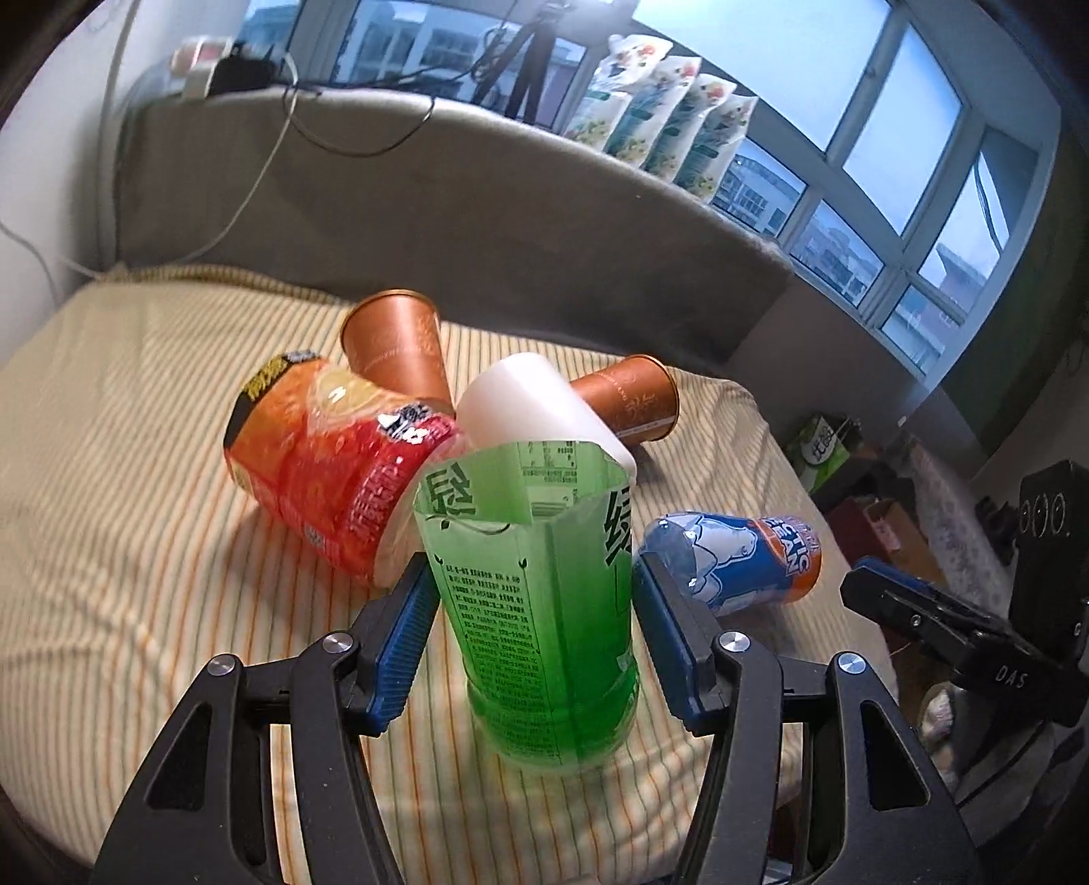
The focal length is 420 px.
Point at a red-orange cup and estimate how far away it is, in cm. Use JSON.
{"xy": [633, 395], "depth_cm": 28.4}
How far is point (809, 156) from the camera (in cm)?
91.1
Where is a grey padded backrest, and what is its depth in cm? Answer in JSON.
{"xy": [527, 231], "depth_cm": 37.6}
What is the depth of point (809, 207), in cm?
105.7
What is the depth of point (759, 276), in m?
0.448
